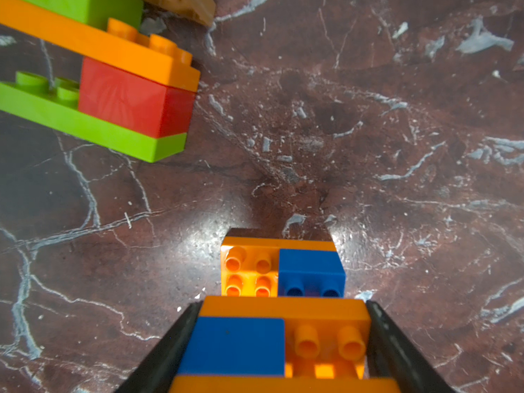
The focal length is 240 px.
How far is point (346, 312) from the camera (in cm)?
8.8
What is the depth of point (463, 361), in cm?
15.8
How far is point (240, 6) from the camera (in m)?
0.11
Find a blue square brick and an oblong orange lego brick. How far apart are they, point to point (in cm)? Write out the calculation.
Blue square brick: at (232, 346), depth ~ 7.4 cm
Oblong orange lego brick: at (150, 57), depth ~ 8.6 cm
Gap in the image plane ~ 9.6 cm
Depth gap = 8.6 - 7.4 = 1.2 cm
Distance = sqrt(gap in the image plane**2 + depth gap**2) = sqrt(9.6**2 + 1.2**2) = 9.7 cm
